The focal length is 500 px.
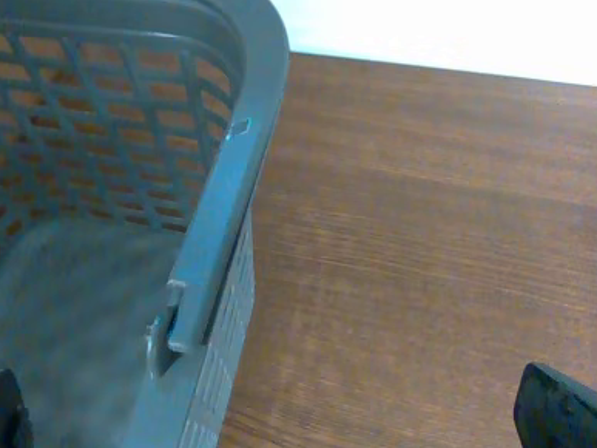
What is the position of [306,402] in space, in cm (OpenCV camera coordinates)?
(0.6, 14.3, 40.5)

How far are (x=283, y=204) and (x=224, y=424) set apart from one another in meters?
0.21

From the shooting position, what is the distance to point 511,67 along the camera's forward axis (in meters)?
0.55

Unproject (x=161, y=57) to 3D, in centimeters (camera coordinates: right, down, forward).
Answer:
(-7.6, -9.1, 27.0)

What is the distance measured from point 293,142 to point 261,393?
0.830 ft

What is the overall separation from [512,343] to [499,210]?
0.12 meters

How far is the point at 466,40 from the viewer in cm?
53.1

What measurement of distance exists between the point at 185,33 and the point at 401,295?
29.3 centimetres

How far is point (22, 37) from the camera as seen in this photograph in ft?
0.89

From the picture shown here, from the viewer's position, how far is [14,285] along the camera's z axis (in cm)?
42.2

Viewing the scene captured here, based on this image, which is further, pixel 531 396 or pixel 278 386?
pixel 278 386

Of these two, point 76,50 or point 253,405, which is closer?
point 76,50

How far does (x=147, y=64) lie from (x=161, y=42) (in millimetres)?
27

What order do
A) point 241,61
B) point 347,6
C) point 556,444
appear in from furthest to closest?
point 347,6, point 241,61, point 556,444

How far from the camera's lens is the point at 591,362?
1.342 feet

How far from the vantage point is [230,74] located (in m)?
0.23

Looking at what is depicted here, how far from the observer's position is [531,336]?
1.381ft

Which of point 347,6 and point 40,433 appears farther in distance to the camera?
point 347,6

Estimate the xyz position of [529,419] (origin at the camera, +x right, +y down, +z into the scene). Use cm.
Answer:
(4.1, 3.5, 9.2)

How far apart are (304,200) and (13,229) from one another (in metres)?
0.27

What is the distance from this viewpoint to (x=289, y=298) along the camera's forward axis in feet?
1.47

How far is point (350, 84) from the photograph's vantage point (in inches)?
22.02

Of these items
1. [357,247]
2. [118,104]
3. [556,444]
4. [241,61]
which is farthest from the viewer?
[357,247]
